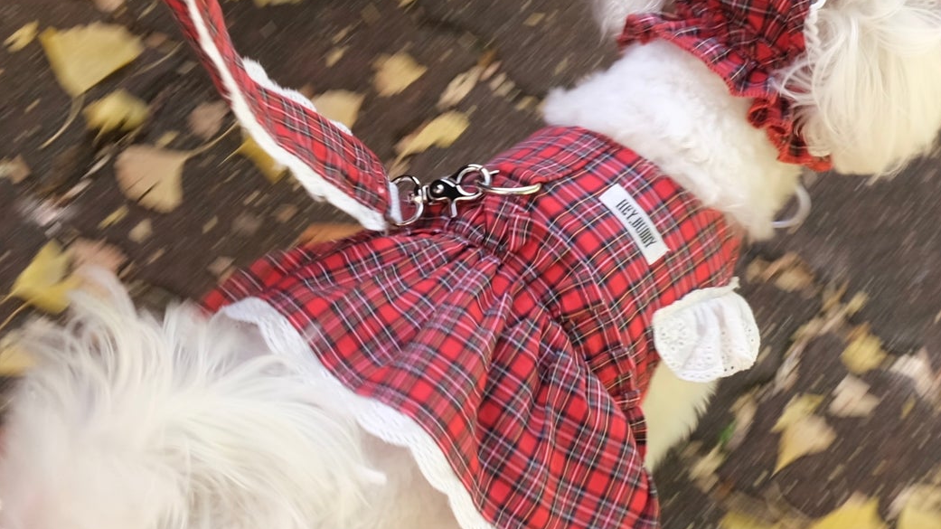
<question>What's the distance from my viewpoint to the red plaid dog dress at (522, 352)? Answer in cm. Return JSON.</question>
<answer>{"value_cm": 60.2}</answer>
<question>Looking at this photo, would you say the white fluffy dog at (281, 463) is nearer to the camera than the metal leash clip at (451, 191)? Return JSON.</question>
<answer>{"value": true}</answer>
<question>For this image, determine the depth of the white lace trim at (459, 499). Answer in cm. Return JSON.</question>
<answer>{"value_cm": 56.2}</answer>
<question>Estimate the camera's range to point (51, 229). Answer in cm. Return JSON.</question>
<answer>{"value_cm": 79.3}</answer>
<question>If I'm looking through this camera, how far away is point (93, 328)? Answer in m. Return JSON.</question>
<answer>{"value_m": 0.536}</answer>
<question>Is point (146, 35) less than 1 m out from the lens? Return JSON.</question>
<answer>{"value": true}</answer>
